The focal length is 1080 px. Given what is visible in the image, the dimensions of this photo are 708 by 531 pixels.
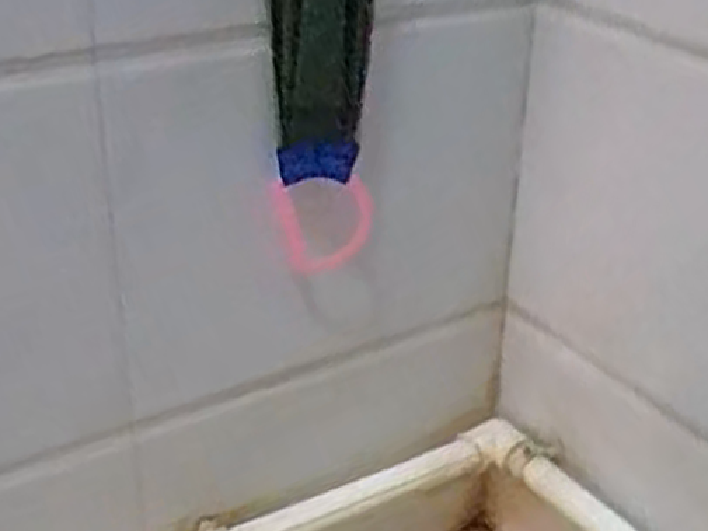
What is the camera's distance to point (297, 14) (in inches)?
28.67

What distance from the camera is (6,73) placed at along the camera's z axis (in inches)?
26.68

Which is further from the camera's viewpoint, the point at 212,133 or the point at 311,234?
the point at 311,234

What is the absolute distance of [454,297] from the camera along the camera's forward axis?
1005 mm

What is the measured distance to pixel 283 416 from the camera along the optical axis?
37.73 inches

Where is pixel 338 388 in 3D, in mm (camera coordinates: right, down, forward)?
(-13, 112, 978)

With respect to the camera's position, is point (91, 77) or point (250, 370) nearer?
point (91, 77)

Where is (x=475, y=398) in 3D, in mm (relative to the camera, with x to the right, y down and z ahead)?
(122, 133, 1069)

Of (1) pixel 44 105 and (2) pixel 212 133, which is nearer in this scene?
(1) pixel 44 105

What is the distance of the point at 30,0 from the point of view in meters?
0.837

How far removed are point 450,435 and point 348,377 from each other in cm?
15.2

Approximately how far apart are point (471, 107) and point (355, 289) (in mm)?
186

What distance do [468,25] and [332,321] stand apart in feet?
0.912

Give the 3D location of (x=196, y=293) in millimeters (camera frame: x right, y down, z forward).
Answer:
(-121, 22, 845)

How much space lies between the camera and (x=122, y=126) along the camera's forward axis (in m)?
0.732

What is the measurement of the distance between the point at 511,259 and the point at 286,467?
0.928 ft

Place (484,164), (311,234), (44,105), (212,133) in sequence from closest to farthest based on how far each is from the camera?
(44,105) < (212,133) < (311,234) < (484,164)

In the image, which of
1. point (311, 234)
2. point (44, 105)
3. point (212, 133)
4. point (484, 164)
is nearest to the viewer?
point (44, 105)

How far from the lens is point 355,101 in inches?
31.05

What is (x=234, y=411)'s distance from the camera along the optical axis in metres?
0.924

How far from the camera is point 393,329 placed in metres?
0.984

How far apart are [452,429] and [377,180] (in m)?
0.305

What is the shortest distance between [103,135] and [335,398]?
359 millimetres
